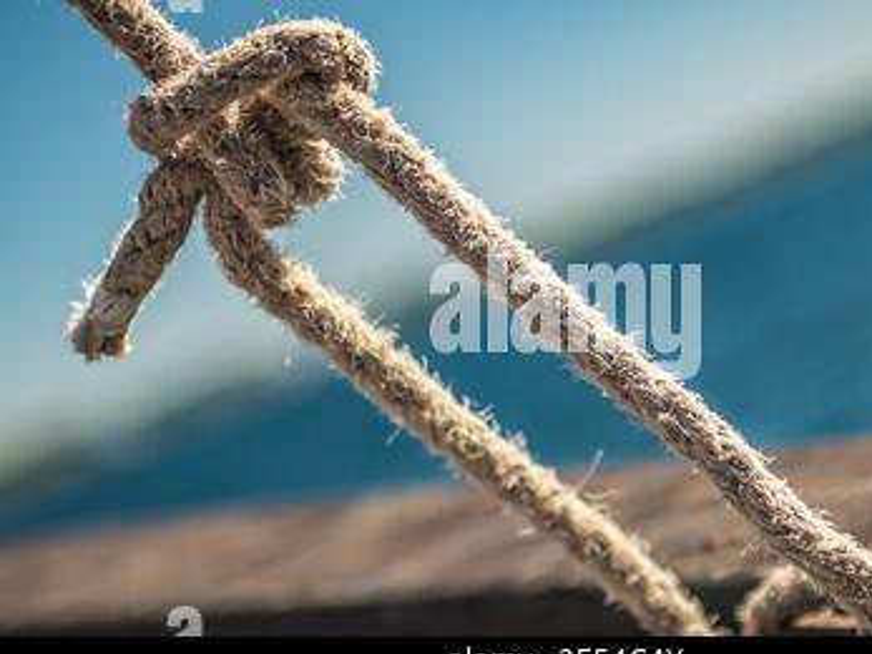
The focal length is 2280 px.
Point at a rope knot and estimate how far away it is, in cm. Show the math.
Position in the image: (250, 119)
Edge pixels: (159, 157), (373, 59)
Size in the image = √((373 − 159)² + (157 − 59)²) = 235 px
Real size ≈ 4.5 cm
Depth = focal length × real size / size in the image = 2280 × 4.5 / 235 = 43.7 cm
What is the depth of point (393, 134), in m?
0.436
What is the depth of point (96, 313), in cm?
46.1
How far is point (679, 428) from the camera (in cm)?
44.0
